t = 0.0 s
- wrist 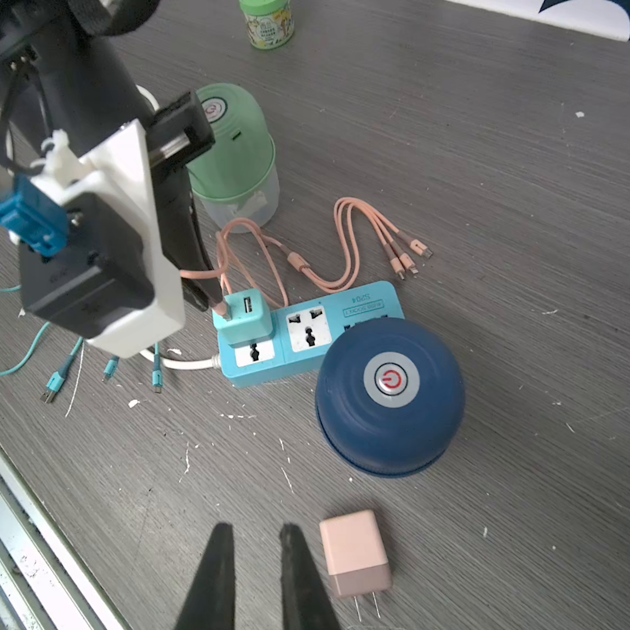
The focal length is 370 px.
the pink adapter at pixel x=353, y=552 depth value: 25.3 centimeters
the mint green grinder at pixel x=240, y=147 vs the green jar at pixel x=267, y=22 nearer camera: The mint green grinder
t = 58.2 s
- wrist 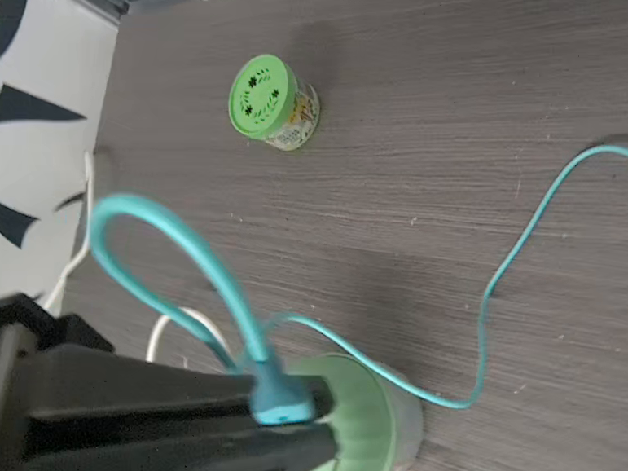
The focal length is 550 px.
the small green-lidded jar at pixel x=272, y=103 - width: 8.3 centimeters
